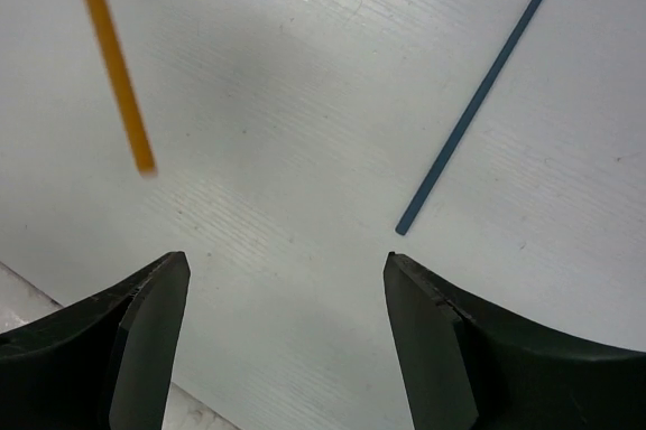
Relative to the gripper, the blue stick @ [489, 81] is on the right.
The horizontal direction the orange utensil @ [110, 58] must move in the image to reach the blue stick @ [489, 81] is right.
